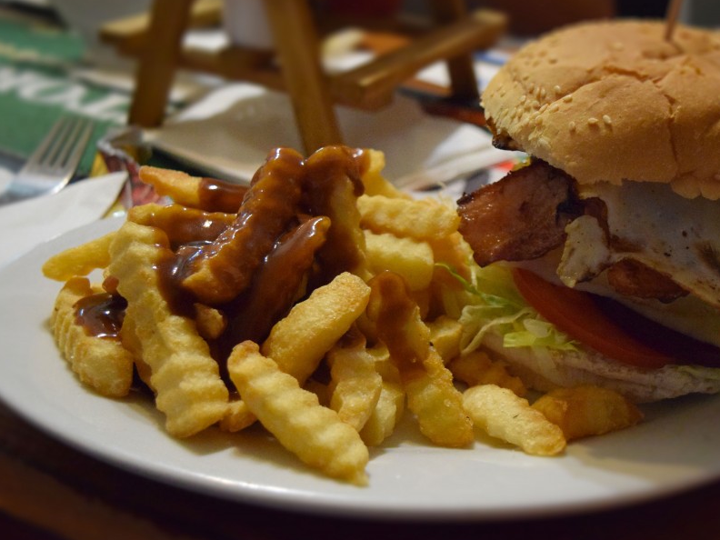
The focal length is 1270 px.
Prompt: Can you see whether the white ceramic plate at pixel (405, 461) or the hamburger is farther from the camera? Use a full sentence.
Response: Of the pair the white ceramic plate at pixel (405, 461) and the hamburger, the one farther out is the hamburger.

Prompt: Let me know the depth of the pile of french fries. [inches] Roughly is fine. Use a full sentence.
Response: From the viewpoint of this photo, the pile of french fries is 15 inches away.

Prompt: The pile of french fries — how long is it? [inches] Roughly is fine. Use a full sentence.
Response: The real-world length of the pile of french fries comes to approximately 7 inches.

